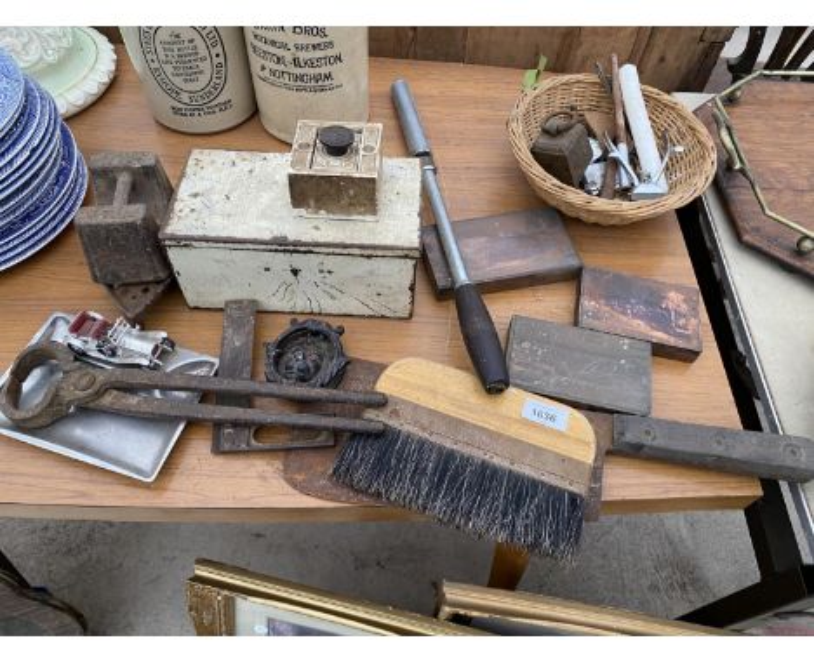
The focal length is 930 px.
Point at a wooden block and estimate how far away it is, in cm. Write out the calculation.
Pixel: (505, 251)
Opposite edges: (425, 258), (573, 245)
Apparent span = √((573 - 425)² + (258 - 245)²) = 149 px
Real span ≈ 18.3 cm
Distance = focal length × real span / apparent span = 930 × 18.3 / 149 = 114.2 cm
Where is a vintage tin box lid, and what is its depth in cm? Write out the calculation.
Pixel: (272, 216)
Opposite edges: (174, 199), (418, 219)
Apparent span = √((418 - 174)² + (219 - 199)²) = 245 px
Real span ≈ 27.1 cm
Distance = focal length × real span / apparent span = 930 × 27.1 / 245 = 102.9 cm
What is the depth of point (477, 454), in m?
1.000
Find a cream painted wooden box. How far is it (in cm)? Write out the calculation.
Pixel: (289, 244)
Opposite edges: (167, 219), (414, 261)
Apparent span = √((414 - 167)² + (261 - 219)²) = 251 px
Real span ≈ 28.0 cm
Distance = focal length × real span / apparent span = 930 × 28.0 / 251 = 103.7 cm
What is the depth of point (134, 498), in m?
0.995
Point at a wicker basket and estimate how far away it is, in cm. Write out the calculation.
Pixel: (597, 99)
Opposite edges: (508, 126), (713, 174)
Apparent span = √((713 - 508)² + (174 - 126)²) = 211 px
Real span ≈ 27.4 cm
Distance = focal length × real span / apparent span = 930 × 27.4 / 211 = 120.8 cm
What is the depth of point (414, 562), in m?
1.611
